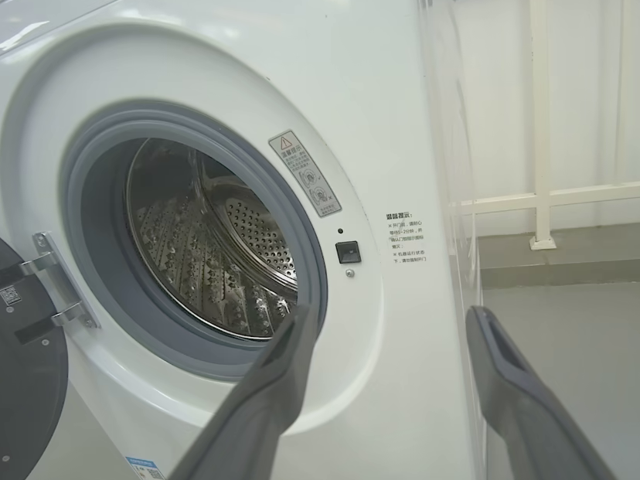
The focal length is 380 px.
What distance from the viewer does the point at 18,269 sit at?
0.48 m

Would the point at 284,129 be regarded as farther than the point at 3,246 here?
No

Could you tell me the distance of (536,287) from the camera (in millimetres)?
976

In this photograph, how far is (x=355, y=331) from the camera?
39.0cm

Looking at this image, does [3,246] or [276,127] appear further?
[3,246]

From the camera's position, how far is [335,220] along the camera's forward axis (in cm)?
34.9

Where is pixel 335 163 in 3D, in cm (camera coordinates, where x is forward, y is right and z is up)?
(32.5, 1.4, 6.4)

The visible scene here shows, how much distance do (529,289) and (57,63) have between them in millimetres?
1056

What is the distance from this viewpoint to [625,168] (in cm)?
91.7

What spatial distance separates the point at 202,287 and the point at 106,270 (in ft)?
0.75

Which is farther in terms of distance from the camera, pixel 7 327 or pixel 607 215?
pixel 607 215

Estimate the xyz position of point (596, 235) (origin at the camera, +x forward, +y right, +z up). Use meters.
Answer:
(1.007, 0.804, 0.015)

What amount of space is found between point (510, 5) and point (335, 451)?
1.02 metres

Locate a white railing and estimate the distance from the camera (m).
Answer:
[592, 193], 0.914 m

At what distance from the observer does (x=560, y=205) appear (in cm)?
104.0

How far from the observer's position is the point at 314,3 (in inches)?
10.59

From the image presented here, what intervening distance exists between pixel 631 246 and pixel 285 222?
1030 mm

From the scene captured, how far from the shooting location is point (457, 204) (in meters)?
0.35
